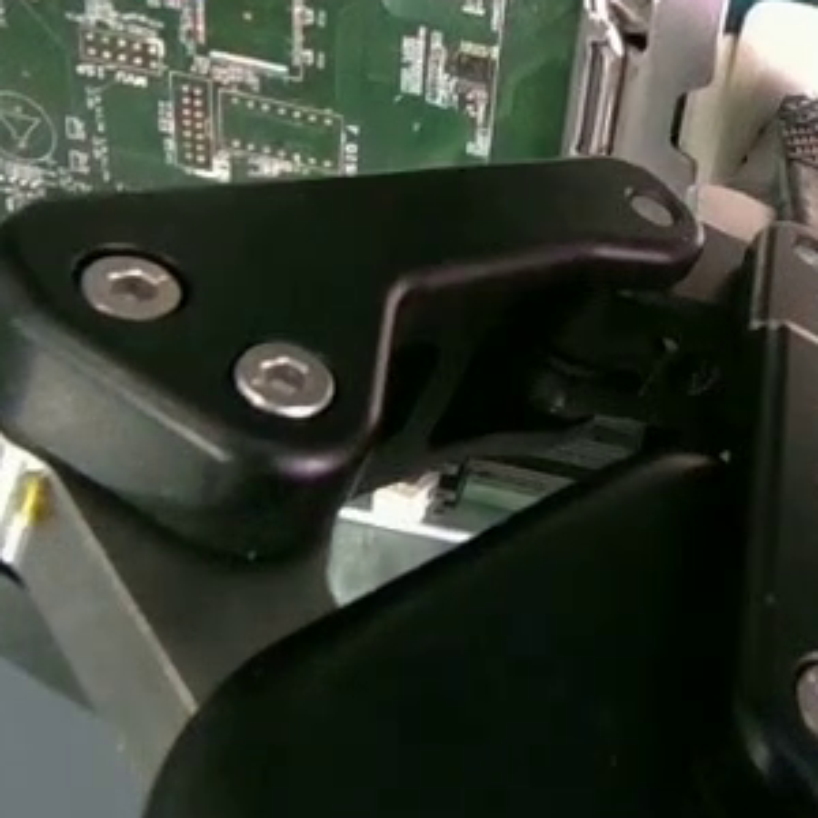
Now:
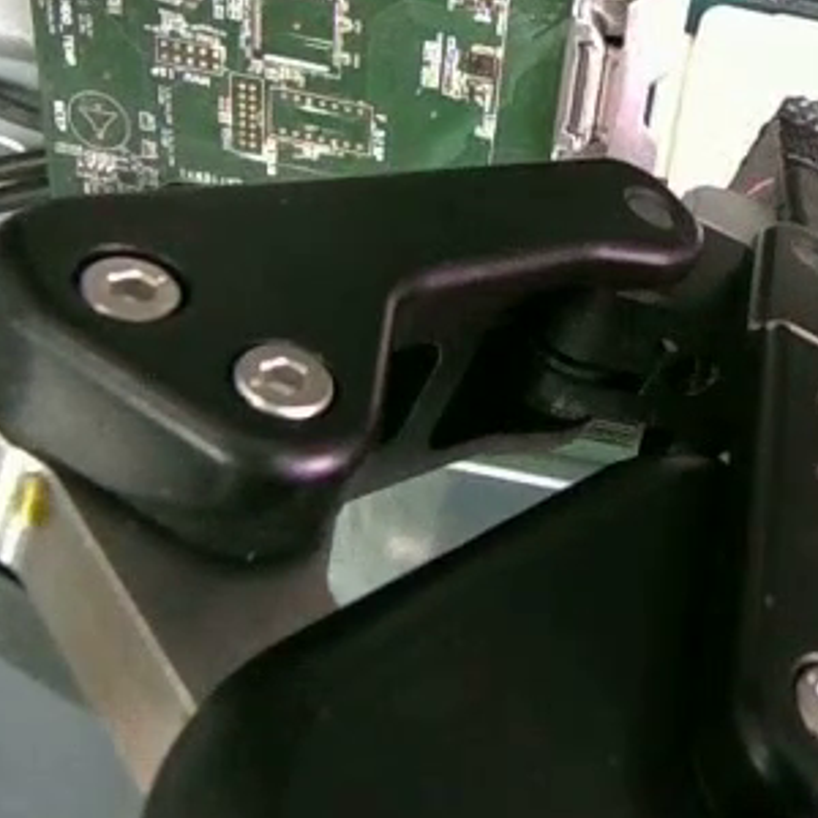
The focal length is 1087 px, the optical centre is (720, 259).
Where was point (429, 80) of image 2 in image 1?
[410, 85]
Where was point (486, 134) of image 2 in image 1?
[480, 152]
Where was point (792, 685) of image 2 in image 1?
on the gripper
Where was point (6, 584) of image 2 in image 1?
on the gripper
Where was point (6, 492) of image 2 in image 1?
on the gripper
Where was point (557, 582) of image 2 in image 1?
on the gripper
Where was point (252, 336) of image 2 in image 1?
on the gripper
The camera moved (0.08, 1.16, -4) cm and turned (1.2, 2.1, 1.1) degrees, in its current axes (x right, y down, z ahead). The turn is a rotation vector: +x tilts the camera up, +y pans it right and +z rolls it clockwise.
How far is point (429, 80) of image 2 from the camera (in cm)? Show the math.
In image 1: (410, 85)
Lens distortion: small
Without the rotation = (410, 85) rotated by (-1.2, -2.1, -1.1) degrees = (364, 113)
Shift in x = 364 - 429 = -65 px
Pixels from centre = 364 - 720 = -356 px
Depth = (focal length * move right - pixels from centre * move ahead) / shift = (1087 * 0.08 - (-356) * (-4)) / (-65) = (86.96 - 1424) / (-65) = -1337.04 / (-65) = 20.6 cm
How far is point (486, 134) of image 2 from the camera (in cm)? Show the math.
In image 1: (480, 152)
Lens distortion: small
Without the rotation = (480, 152) rotated by (-1.2, -2.1, -1.1) degrees = (437, 179)
Shift in x = 437 - 486 = -49 px
Pixels from centre = 437 - 720 = -283 px
Depth = (focal length * move right - pixels from centre * move ahead) / shift = (1087 * 0.08 - (-283) * (-4)) / (-49) = (86.96 - 1132) / (-49) = -1045.04 / (-49) = 21.3 cm
